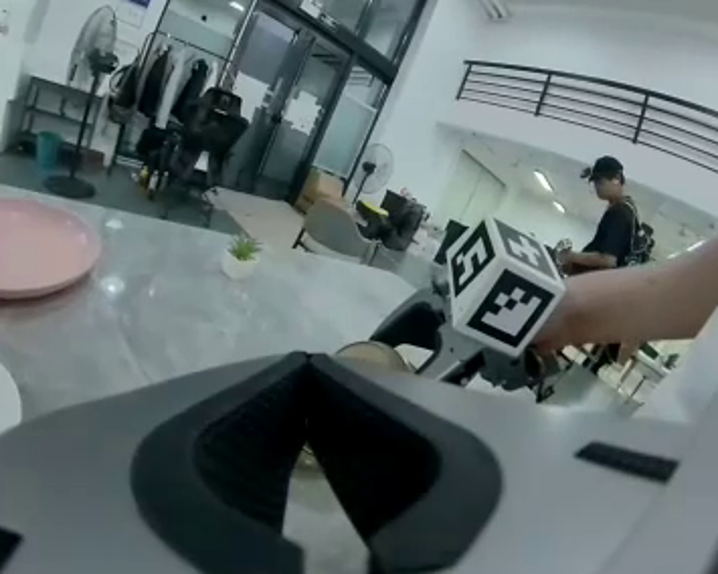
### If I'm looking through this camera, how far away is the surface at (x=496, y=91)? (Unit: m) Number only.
4.340

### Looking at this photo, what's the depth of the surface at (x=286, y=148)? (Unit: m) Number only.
3.833

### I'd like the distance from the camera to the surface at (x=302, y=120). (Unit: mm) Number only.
3736

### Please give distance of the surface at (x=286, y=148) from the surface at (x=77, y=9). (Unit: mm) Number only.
3030

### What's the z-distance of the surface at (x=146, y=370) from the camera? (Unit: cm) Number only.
29.8

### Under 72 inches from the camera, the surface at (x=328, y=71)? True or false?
False

